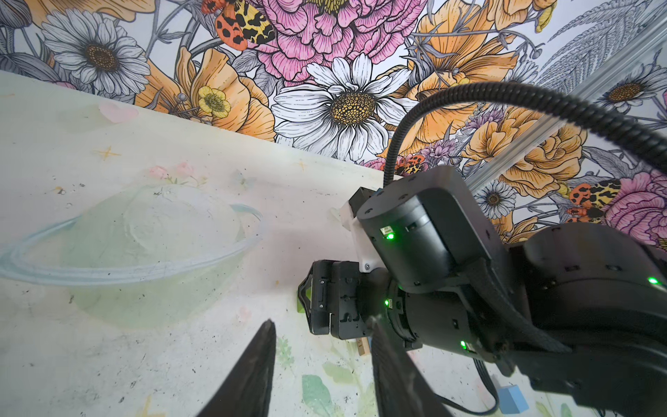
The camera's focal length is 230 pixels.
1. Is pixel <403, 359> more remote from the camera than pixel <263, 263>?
no
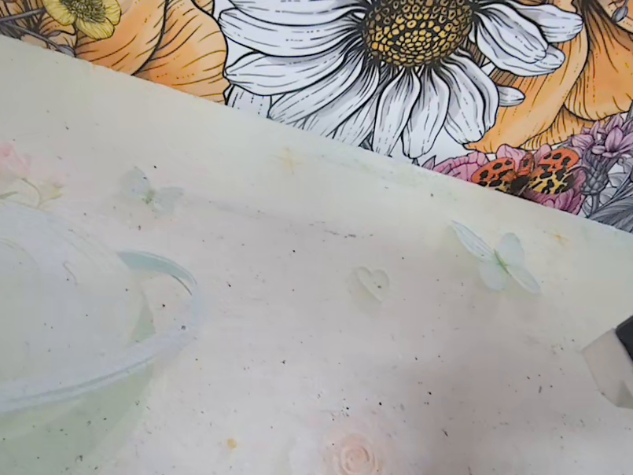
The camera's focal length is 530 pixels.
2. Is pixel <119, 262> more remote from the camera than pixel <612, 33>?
no
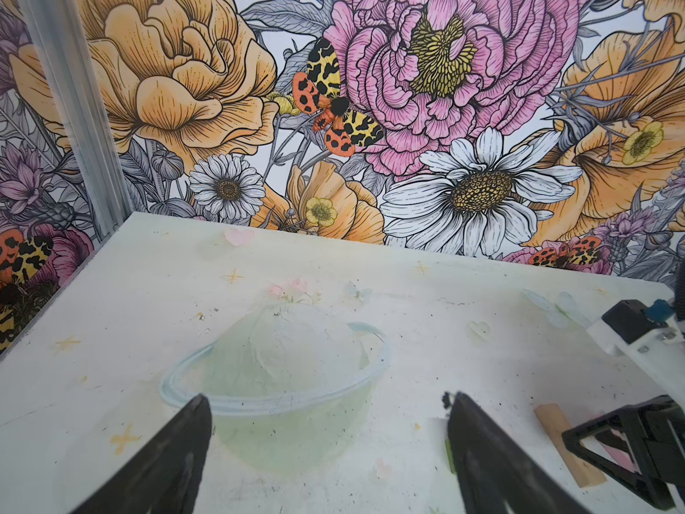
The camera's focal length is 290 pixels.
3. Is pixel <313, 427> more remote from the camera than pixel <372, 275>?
no
